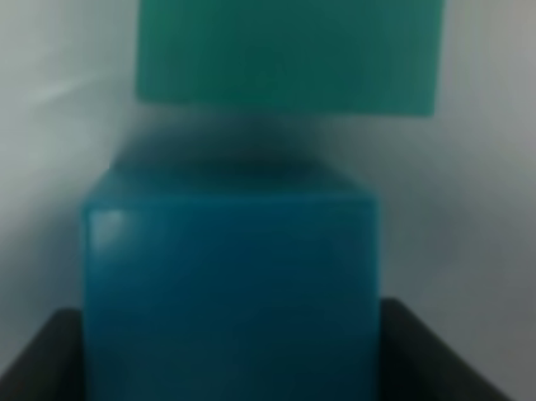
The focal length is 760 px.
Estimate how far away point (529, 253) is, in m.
0.14
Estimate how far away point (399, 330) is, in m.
0.10
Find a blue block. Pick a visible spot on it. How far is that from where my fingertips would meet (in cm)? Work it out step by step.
Where the fingertips would meet: pixel (217, 349), depth ≈ 12.0 cm
Blue block: pixel (231, 301), depth ≈ 10.2 cm
Ahead = object depth − fingertip depth = 10.2 − 12.0 = -1.8 cm
Right of the fingertips ≈ 0.1 cm
Down from the fingertips ≈ -1.1 cm
Straight-line distance = √(ahead² + right² + down²) = √((-1.8)² + 0.1² + (-1.1)²) = 2.1 cm
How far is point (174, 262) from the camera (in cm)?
10.2
